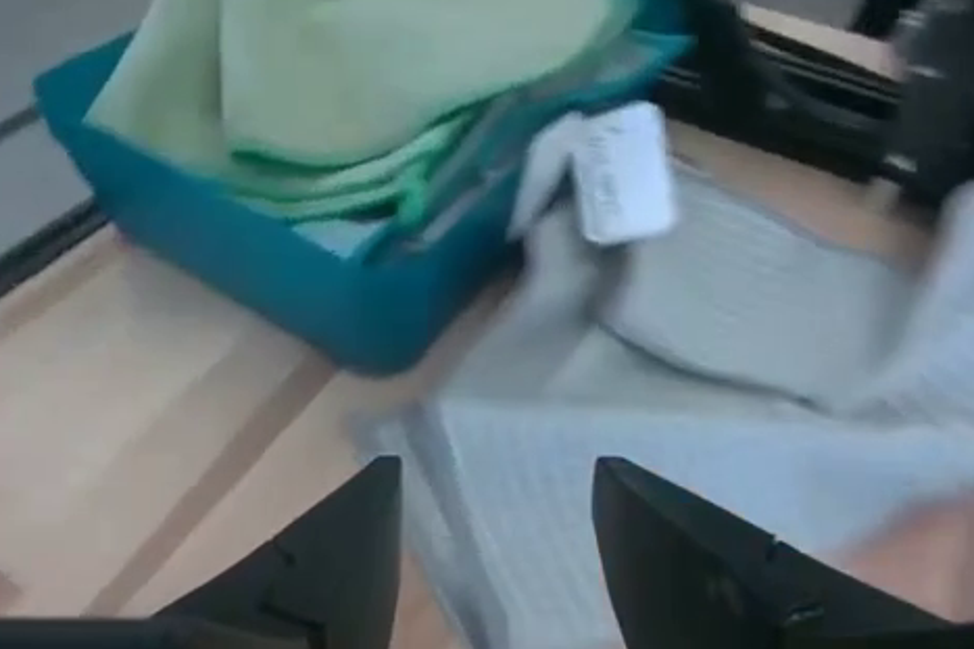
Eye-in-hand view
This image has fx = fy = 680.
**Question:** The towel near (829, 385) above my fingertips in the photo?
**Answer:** Yes

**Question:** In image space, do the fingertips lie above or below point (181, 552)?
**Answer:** Above

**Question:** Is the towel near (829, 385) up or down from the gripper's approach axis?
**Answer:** Down

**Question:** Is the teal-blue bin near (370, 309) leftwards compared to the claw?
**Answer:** Yes

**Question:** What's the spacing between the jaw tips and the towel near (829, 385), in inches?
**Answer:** Approximately 7.9 inches

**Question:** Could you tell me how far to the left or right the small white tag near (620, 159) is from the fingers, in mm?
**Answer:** Right: 62 millimeters

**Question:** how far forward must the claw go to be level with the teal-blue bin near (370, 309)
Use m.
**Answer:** Approximately 0.128 meters

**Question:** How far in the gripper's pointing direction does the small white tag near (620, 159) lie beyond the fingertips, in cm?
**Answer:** Approximately 17.9 centimeters

